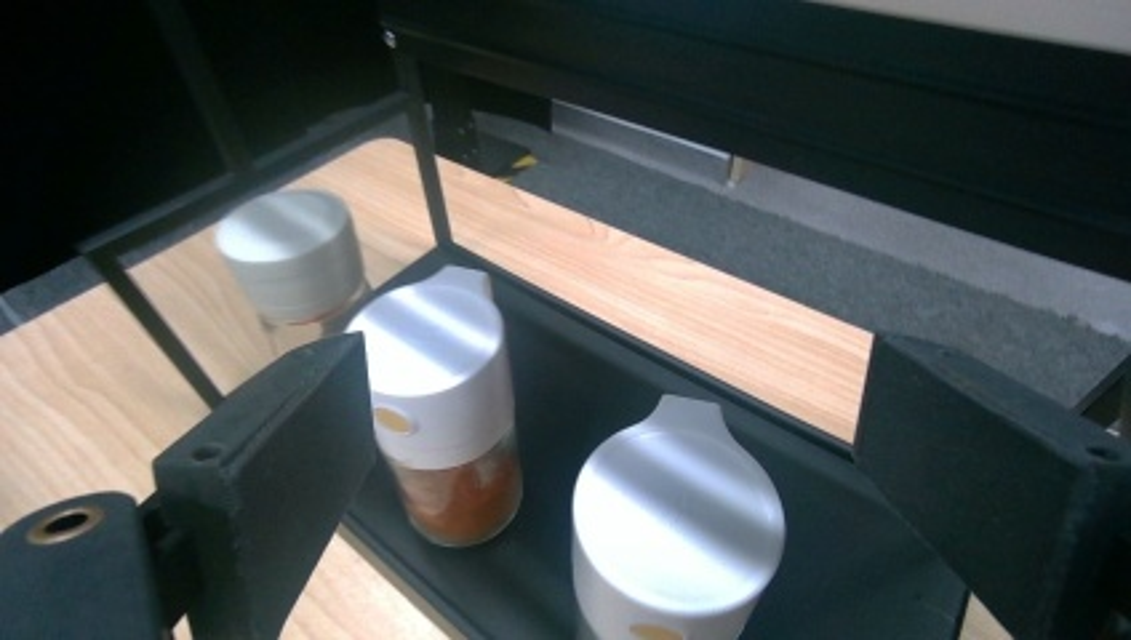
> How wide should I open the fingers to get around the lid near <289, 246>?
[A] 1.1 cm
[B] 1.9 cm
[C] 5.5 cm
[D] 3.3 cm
[C] 5.5 cm
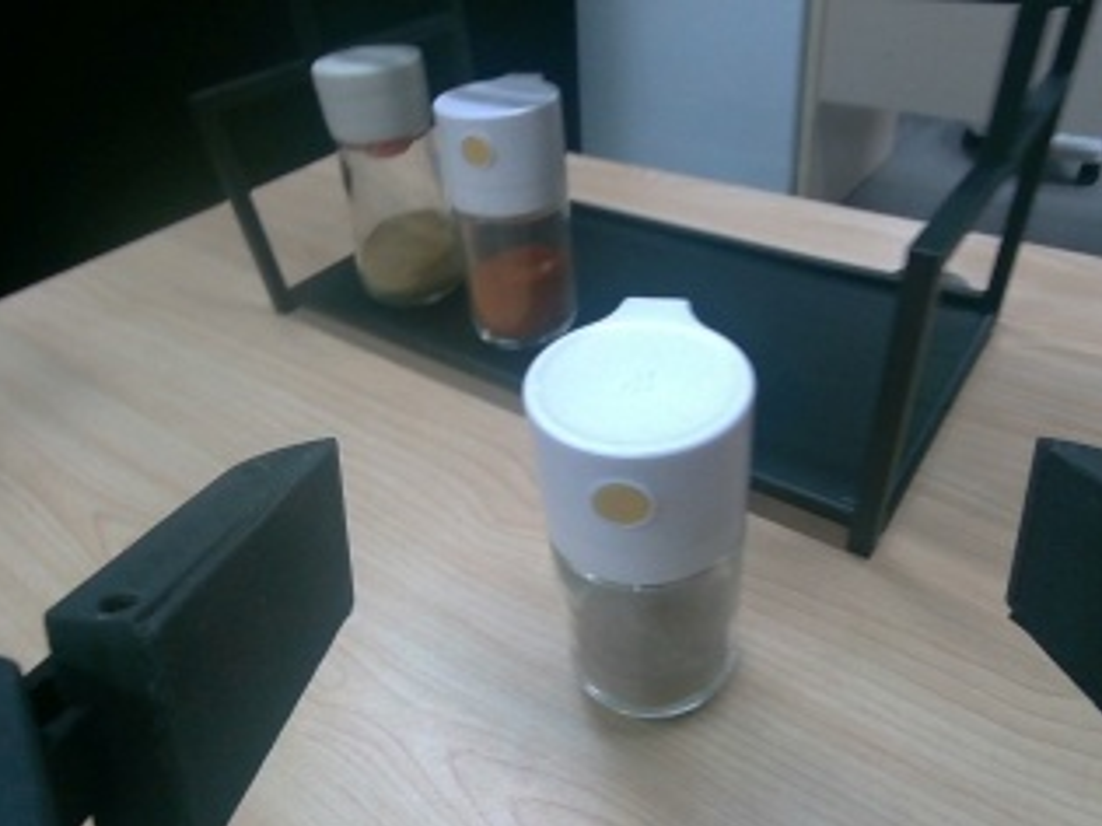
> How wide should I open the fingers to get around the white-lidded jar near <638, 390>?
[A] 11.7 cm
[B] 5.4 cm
[B] 5.4 cm
